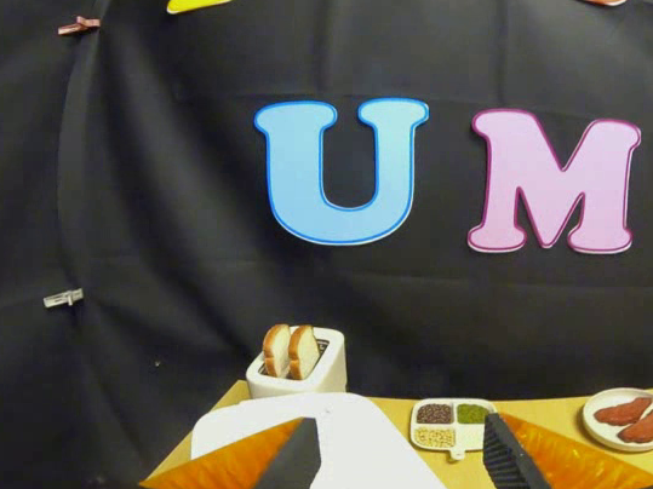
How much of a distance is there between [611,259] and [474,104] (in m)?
0.439

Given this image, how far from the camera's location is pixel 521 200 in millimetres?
648

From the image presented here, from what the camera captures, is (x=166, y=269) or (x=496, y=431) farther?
(x=166, y=269)

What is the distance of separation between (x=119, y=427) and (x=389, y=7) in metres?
1.284

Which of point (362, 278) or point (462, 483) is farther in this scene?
point (362, 278)

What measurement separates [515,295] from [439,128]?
0.389m

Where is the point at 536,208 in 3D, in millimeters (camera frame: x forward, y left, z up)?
(637, -383, 77)

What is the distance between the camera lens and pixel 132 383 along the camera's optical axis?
84.6 centimetres

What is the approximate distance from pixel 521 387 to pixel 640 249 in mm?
412

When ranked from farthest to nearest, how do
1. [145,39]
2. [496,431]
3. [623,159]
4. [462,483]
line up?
[145,39] > [623,159] > [462,483] > [496,431]

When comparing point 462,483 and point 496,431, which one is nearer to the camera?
point 496,431

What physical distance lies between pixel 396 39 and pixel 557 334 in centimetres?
73.9

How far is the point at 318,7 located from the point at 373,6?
0.115 metres

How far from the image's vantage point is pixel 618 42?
0.544 metres

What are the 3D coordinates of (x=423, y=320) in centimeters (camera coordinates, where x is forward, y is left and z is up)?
(72.2, -18.5, -16.8)

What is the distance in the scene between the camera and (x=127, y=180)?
2.579 ft

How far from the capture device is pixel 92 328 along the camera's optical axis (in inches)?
31.57

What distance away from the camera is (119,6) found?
2.313ft

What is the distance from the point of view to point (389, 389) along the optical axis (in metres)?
0.758

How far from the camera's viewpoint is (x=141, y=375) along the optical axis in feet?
2.820

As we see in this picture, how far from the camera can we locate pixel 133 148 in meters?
0.764

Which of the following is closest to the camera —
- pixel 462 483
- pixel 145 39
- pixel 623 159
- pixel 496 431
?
pixel 496 431

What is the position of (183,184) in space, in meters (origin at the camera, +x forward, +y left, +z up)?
(0.769, 0.304, 0.140)
